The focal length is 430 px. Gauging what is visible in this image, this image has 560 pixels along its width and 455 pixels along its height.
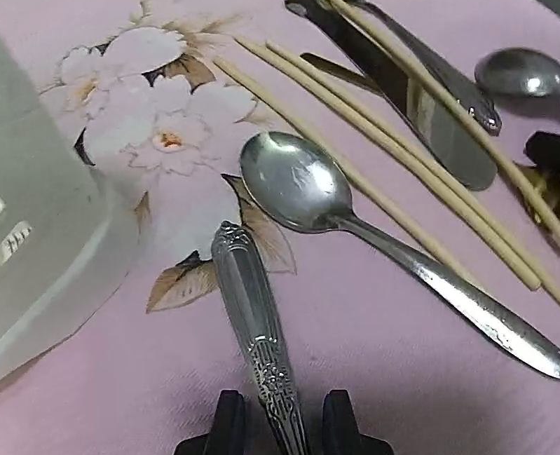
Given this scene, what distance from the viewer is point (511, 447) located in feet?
0.347

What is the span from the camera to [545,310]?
0.423 feet

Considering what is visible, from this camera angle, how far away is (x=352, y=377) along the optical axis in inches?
4.87

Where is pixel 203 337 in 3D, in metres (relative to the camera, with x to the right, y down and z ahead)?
(-0.025, 0.035, 0.134)

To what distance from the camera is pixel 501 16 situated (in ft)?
0.701

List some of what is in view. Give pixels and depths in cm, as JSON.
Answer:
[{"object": "ornate spoon", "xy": [256, 314], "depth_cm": 13.1}, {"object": "polished flat knife", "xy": [424, 118], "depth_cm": 17.5}, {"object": "fork", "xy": [389, 19], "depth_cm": 21.3}, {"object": "plain steel spoon", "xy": [375, 237], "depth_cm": 14.8}]

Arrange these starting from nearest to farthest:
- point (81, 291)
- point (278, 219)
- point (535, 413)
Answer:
1. point (535, 413)
2. point (81, 291)
3. point (278, 219)

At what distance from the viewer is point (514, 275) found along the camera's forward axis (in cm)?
13.7

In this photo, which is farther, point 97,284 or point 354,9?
point 354,9

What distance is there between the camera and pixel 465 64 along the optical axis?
0.634 feet

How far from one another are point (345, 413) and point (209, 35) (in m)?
0.207

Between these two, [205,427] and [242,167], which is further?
[242,167]

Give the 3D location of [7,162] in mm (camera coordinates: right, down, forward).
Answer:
(-69, -19, 94)

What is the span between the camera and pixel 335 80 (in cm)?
19.6

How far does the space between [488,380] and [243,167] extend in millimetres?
116

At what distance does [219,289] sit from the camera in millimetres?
142

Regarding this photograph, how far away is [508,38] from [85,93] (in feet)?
0.763

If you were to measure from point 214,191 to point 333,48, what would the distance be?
0.343 feet
